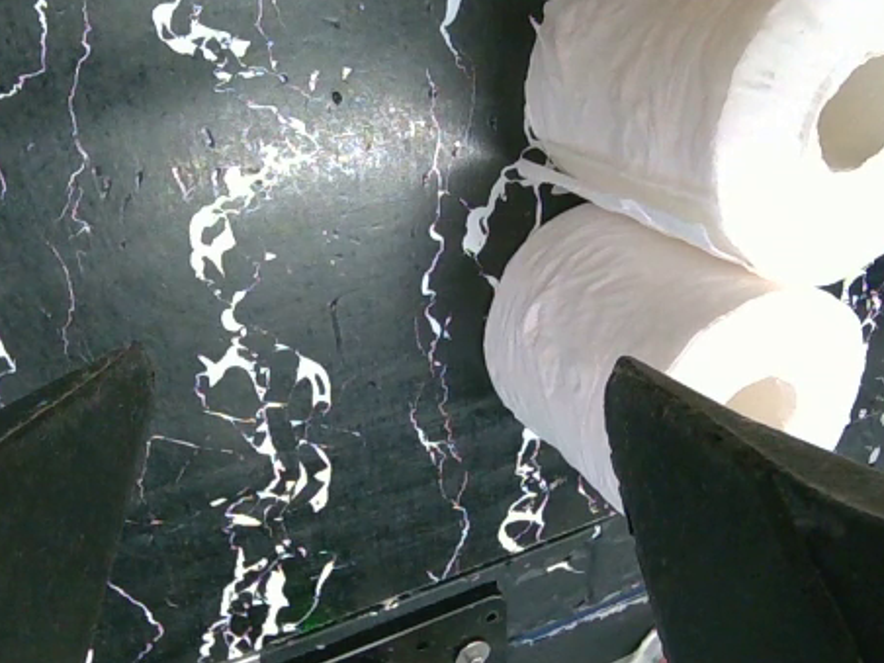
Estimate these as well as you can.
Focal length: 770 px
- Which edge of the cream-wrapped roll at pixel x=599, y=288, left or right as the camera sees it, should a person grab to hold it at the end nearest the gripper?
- left
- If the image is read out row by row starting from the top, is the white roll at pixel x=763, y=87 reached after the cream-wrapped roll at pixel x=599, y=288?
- no
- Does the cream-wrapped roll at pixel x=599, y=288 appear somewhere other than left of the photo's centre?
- yes
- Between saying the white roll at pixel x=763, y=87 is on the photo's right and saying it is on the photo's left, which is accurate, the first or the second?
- the first
